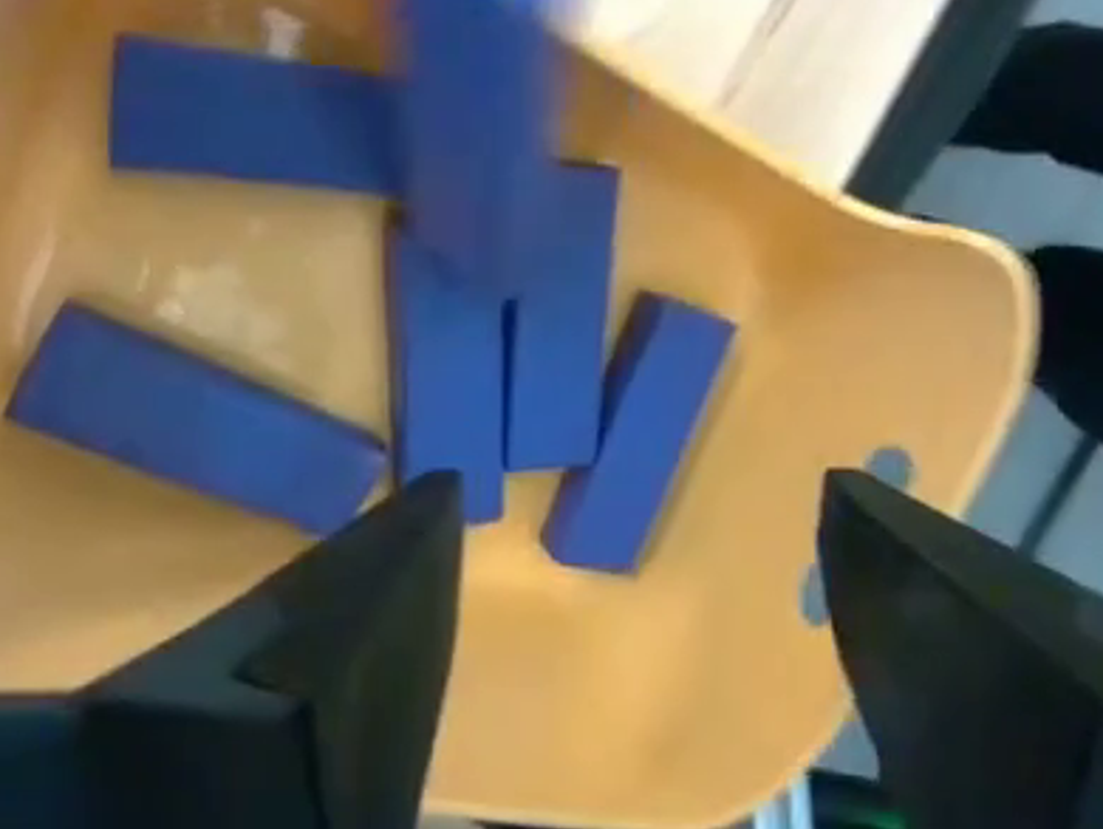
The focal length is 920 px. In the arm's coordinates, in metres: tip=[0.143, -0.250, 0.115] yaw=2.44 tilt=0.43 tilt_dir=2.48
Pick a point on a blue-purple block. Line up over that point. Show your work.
Blue-purple block: pixel (442, 318)
Going straight down, the gripper lands at: (405, 297)
Error right in the image: about 0.008 m
Error up in the image: about -0.006 m
Image right, in the arm's axes = (cos(yaw), sin(yaw)) = (cos(2.44), sin(2.44)) = (-0.764, 0.645)
Image up, in the arm's axes = (-sin(yaw), cos(yaw)) = (-0.645, -0.764)
Move = error right * image right + error up * image up = 0.008 * (-0.764, 0.645) + (-0.006) * (-0.645, -0.764) = (-0.002, 0.010) m
Goal = tip + move = (0.143, -0.250) + (-0.002, 0.010) = (0.141, -0.240) m
Length of the move = sqrt((-0.002)^2 + 0.010^2) = 0.010 m
Lined up already (within 0.02 m)? 0.010 < 0.02, so yes
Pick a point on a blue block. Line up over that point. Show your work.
Blue block: pixel (117, 391)
Going straight down, the gripper lands at: (405, 297)
Error right in the image: about -0.060 m
Error up in the image: about -0.013 m
Image right, in the arm's axes = (cos(yaw), sin(yaw)) = (cos(2.44), sin(2.44)) = (-0.764, 0.645)
Image up, in the arm's axes = (-sin(yaw), cos(yaw)) = (-0.645, -0.764)
Move = error right * image right + error up * image up = -0.060 * (-0.764, 0.645) + (-0.013) * (-0.645, -0.764) = (0.054, -0.029) m
Goal = tip + move = (0.143, -0.250) + (0.054, -0.029) = (0.197, -0.279) m
Length of the move = sqrt(0.054^2 + (-0.029)^2) = 0.061 m
Lined up already (within 0.02 m)? 0.061 >= 0.02, so no
